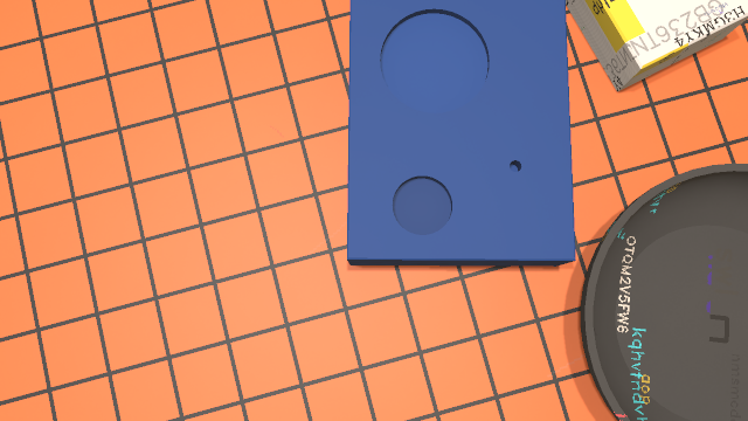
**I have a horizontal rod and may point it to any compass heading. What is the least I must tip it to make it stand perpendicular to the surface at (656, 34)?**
90°

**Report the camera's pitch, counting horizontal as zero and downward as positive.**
81°

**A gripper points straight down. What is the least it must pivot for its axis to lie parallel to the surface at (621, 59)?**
0°

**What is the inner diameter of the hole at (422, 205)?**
21 mm

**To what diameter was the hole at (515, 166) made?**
4 mm

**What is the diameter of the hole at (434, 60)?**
39 mm

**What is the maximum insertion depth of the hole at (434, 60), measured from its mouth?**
4 mm

